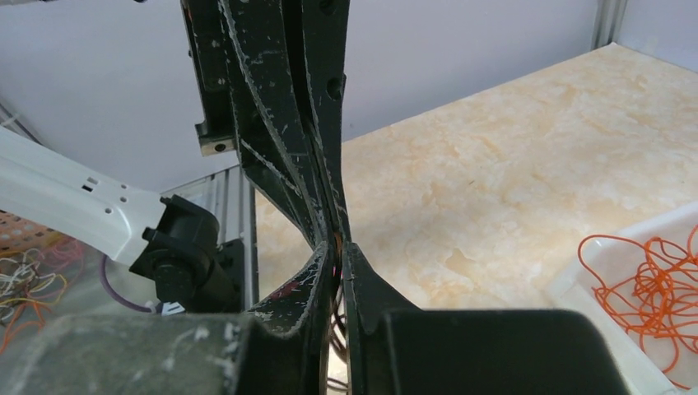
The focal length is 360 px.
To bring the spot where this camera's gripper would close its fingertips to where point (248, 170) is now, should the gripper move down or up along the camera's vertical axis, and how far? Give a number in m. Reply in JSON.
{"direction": "up", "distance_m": 0.037}

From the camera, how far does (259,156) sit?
18.4 cm

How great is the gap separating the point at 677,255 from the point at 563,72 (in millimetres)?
428

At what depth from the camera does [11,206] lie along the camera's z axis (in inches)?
11.70

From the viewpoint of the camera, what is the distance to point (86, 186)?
319mm

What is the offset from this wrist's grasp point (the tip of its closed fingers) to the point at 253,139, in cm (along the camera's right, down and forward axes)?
(-4.5, -5.2, 3.4)

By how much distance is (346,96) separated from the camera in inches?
25.50

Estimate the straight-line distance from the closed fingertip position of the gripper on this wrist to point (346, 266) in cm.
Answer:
3.3

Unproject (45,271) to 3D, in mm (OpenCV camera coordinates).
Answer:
(-513, 120, 594)

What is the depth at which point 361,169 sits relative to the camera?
22.76 inches

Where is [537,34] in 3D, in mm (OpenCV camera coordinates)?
(350, -308, 657)

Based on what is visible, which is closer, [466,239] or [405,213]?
[466,239]

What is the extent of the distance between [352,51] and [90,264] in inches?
22.11

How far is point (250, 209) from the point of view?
582 millimetres

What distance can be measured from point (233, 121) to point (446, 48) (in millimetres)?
552

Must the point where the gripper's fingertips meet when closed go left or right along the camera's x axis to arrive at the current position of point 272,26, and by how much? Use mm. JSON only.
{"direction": "left", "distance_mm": 25}

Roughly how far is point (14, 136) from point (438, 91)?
615mm

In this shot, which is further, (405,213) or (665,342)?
(405,213)

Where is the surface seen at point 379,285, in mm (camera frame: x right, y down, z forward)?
(8, 23, 95)

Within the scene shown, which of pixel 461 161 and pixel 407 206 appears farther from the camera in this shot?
pixel 461 161

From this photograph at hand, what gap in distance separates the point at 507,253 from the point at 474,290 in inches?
2.37

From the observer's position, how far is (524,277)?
1.216ft

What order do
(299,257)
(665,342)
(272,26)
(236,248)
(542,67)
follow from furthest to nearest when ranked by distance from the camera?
(542,67), (236,248), (299,257), (665,342), (272,26)

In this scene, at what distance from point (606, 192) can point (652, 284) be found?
14.0cm

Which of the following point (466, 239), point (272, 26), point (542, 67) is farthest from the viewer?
point (542, 67)

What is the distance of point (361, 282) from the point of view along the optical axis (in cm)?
9.8

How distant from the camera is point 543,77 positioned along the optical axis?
2.052 ft
